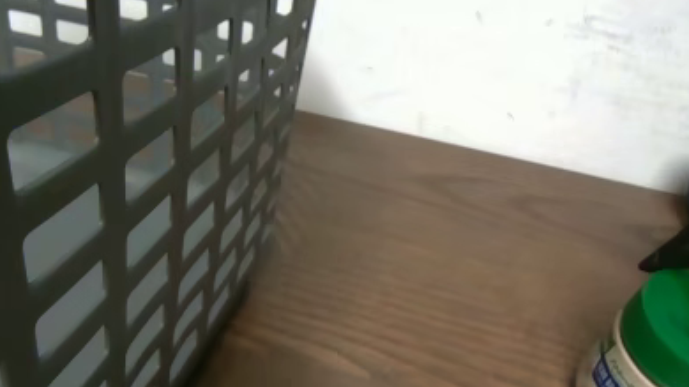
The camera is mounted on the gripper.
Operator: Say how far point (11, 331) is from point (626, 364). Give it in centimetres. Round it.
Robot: Straight line: 27 cm.
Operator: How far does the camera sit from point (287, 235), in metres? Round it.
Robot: Depth: 0.43 m.
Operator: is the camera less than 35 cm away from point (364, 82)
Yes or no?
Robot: No
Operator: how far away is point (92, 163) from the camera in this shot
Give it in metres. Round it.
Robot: I'd estimate 0.12 m.
